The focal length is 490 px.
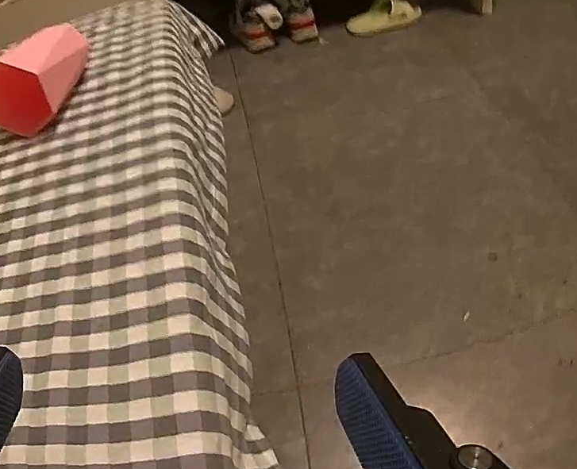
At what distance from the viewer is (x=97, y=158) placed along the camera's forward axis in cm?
30.2

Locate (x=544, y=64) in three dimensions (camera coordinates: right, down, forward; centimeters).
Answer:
(72.4, -44.4, 115.7)

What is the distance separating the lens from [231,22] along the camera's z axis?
1.338m

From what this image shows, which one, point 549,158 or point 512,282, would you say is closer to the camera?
point 512,282

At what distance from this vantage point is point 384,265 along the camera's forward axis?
83.3 centimetres

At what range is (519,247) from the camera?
814 mm

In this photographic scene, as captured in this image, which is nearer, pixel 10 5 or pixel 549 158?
pixel 549 158

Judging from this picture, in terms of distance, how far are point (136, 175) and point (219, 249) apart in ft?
0.231

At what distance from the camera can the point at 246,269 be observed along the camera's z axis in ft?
2.838

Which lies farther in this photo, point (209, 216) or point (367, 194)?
point (367, 194)

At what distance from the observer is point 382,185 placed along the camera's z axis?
952 millimetres

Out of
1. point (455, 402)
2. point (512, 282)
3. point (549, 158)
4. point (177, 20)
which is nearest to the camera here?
point (177, 20)

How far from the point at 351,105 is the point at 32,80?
906mm

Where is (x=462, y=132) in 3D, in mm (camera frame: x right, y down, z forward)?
(391, -218, 1021)

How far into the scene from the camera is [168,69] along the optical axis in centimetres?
36.3

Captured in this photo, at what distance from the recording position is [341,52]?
127.7cm

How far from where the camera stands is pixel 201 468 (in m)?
0.171

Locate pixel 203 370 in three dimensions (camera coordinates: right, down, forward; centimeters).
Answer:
(-3.5, 5.8, 20.2)

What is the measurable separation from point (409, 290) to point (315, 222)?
0.743 ft

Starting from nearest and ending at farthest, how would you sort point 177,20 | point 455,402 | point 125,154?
1. point 125,154
2. point 177,20
3. point 455,402

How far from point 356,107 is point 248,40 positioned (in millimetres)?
424

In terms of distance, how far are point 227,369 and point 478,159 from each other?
2.897ft

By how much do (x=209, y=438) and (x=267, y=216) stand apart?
2.518ft
